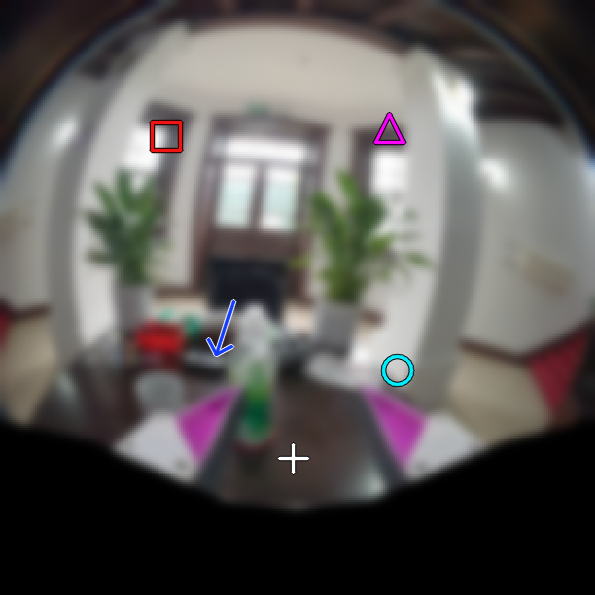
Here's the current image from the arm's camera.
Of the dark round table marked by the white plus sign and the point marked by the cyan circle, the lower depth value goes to the dark round table marked by the white plus sign.
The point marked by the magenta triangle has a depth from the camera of 2.6 meters.
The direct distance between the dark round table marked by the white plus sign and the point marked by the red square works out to 4.0 meters.
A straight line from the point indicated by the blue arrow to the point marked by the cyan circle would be 1.2 meters long.
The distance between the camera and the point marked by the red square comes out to 2.4 meters.
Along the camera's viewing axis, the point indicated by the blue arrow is 0.6 meters out.
